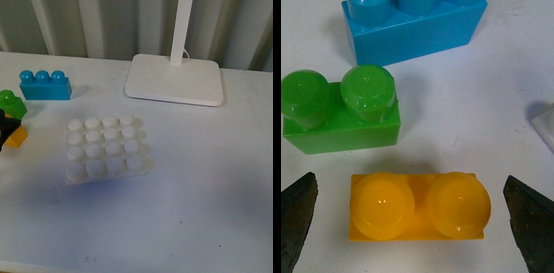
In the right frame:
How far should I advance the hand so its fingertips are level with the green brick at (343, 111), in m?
0.033m
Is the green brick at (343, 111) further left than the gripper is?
yes
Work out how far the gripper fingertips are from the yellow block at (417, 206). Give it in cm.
1.2cm
